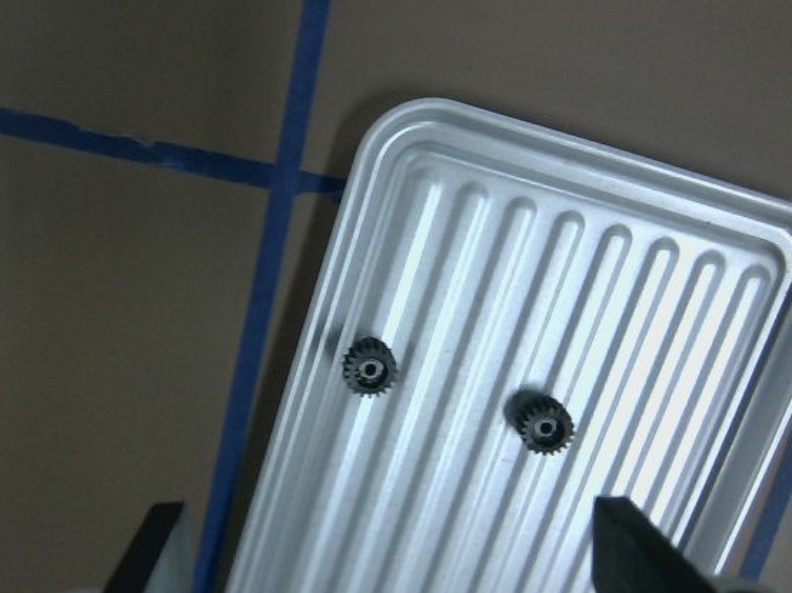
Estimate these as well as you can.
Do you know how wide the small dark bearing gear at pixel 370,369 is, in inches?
0.8 in

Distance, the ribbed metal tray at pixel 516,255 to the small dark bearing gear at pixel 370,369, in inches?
2.9 in

